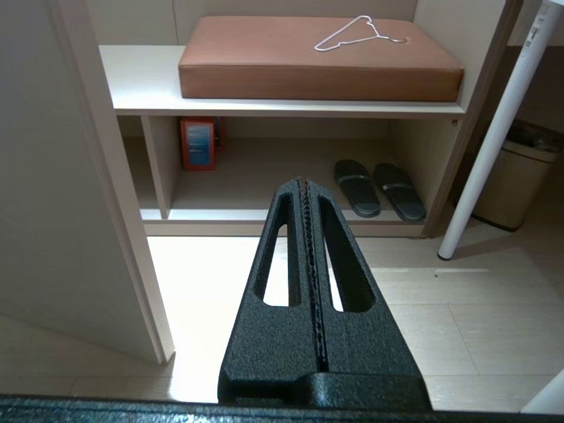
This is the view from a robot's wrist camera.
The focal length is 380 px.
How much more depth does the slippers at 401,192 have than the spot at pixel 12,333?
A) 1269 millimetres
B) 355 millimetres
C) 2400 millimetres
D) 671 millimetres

B

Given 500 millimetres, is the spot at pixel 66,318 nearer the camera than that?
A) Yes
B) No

B

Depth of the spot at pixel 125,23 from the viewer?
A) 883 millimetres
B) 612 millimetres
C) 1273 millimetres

C

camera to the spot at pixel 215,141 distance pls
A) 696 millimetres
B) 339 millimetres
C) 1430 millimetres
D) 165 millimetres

C

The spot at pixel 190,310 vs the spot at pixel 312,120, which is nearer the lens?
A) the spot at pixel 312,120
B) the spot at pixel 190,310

B

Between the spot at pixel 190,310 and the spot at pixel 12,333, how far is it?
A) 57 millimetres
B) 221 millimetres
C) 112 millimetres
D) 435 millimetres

D

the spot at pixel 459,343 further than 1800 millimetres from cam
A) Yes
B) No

B

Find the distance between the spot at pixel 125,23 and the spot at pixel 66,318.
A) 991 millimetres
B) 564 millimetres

A

